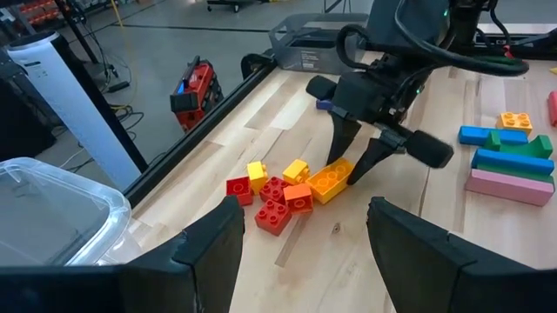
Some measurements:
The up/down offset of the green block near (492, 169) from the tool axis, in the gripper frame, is 7.3 centimetres down.
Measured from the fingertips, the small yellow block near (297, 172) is 25.2 centimetres away.
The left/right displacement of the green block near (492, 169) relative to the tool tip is 24.8 centimetres to the right.
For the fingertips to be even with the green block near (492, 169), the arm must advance 22.2 centimetres.
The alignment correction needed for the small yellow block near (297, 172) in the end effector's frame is 1.0 centimetres to the right and 8.4 centimetres down.
